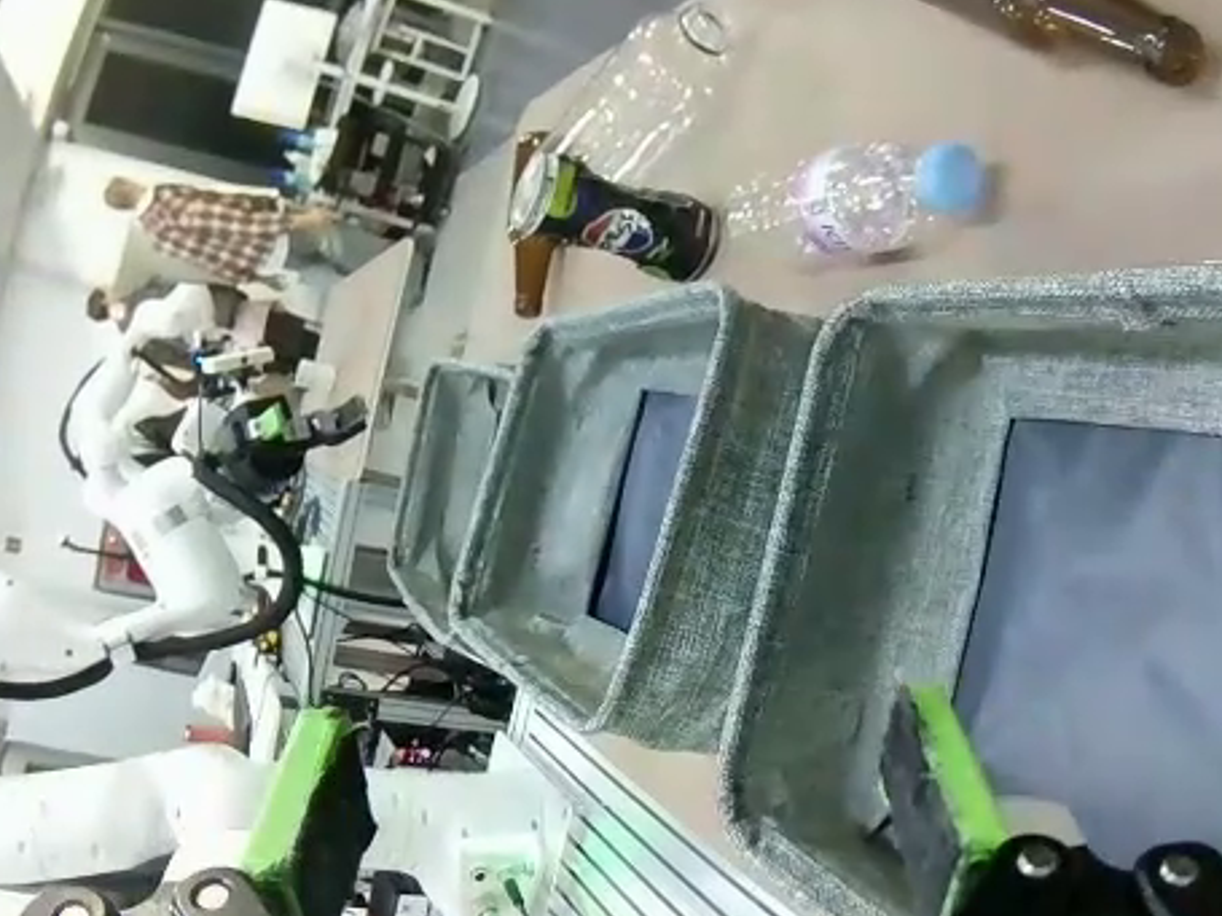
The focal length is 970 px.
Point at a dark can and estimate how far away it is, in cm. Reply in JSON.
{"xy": [662, 232], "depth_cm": 63.9}
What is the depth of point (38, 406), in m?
5.029
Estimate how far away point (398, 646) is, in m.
2.613
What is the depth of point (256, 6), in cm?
534.2
